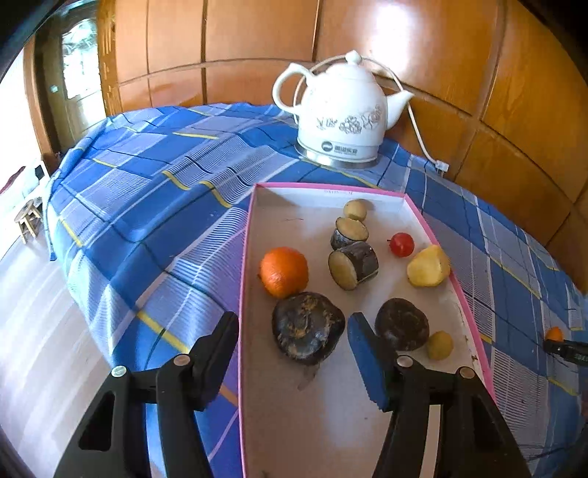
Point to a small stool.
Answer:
(25, 218)

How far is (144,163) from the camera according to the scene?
1.088ft

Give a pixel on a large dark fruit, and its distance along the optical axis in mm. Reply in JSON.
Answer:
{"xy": [308, 327], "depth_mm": 136}

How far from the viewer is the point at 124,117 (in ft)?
1.568

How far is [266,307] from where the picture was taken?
174 mm

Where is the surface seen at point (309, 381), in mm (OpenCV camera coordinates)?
(12, 86, 139)

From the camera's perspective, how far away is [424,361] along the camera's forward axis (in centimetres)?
14.9

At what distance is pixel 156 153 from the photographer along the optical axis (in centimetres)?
35.6

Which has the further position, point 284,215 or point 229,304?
point 284,215

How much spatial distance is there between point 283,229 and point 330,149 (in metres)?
0.181

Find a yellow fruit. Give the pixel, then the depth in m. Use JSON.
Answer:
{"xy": [428, 267], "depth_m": 0.176}

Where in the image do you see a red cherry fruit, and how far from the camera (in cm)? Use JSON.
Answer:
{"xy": [401, 243], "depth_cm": 20.8}

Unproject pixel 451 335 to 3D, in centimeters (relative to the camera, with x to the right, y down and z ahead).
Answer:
(14.9, 7.4, 16.4)

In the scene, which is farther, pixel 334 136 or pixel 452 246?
pixel 334 136

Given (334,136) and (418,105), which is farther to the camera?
(418,105)

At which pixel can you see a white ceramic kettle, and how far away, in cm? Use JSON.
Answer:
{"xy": [342, 110], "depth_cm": 27.3}

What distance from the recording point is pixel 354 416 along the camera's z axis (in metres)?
0.124

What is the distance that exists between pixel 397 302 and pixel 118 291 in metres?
0.231

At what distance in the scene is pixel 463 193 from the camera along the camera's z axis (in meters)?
0.367

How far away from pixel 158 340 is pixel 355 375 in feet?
0.502

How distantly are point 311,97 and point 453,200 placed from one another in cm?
30.9

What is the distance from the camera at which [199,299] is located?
15.9cm
